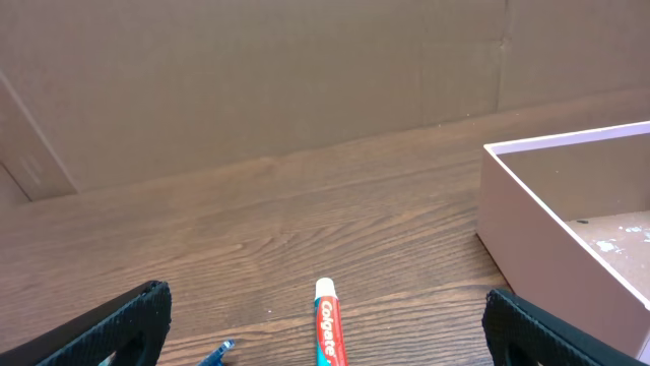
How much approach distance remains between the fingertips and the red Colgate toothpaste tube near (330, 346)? Approximately 9.7 centimetres.
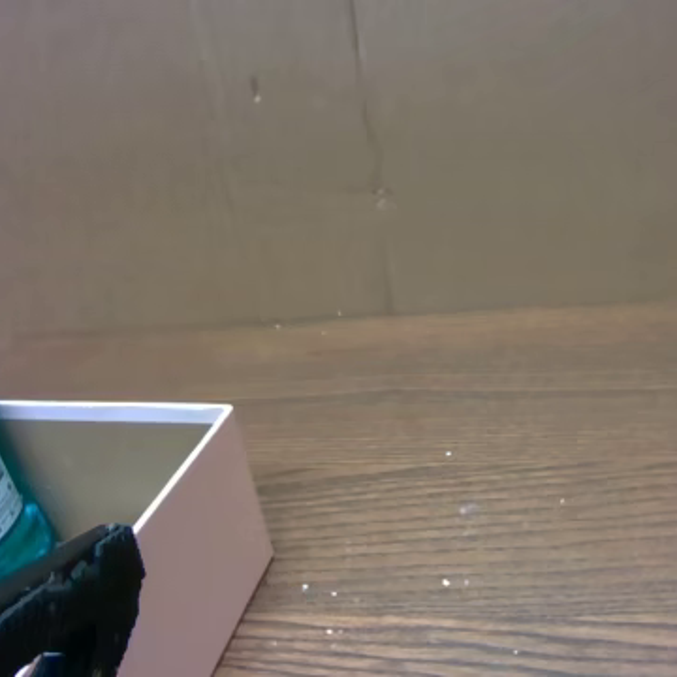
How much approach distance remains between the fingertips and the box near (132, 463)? Approximately 20.5 centimetres.
